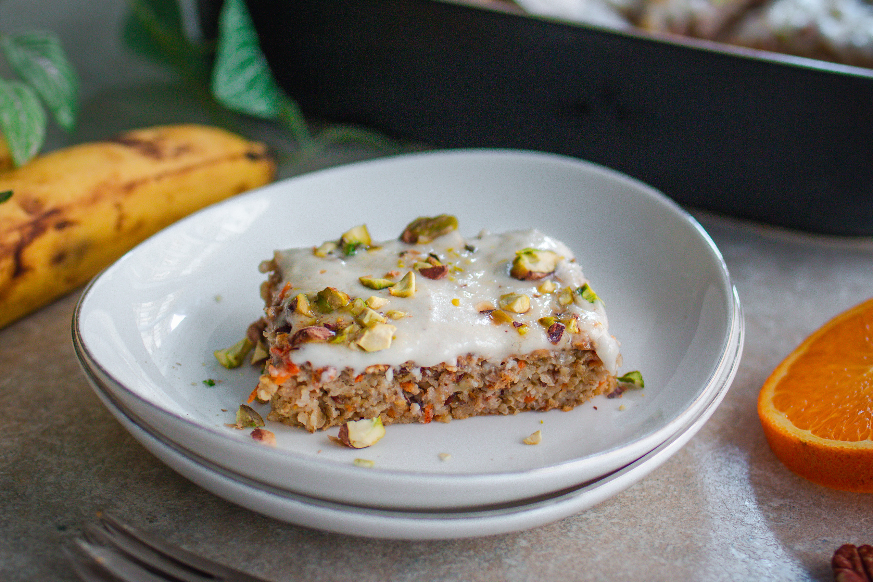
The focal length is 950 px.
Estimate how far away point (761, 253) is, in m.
0.36
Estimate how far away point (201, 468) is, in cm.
20.9
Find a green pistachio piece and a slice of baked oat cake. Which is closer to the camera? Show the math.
Green pistachio piece: pixel (428, 229), depth ~ 27.5 cm
Slice of baked oat cake: pixel (430, 327), depth ~ 23.7 cm
Depths: 23.7 < 27.5
Closer to the camera: slice of baked oat cake
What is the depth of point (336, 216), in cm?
31.6
